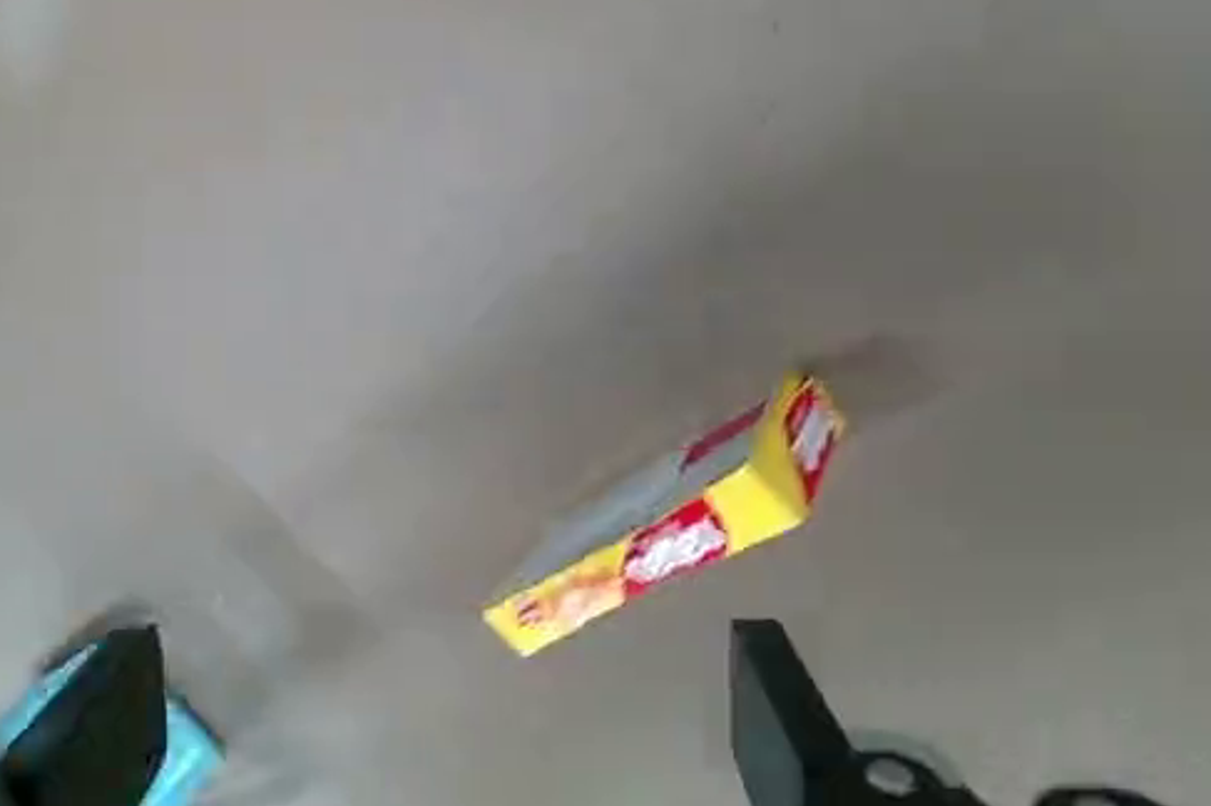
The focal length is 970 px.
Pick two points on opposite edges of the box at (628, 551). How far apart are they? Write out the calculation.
True span ≈ 21.3 cm
Endpoints: (499, 632), (842, 420)
Apparent span = √((842 - 499)² + (632 - 420)²) = 403 px
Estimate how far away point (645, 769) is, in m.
0.681
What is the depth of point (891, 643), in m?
0.537
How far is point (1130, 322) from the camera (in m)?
0.406
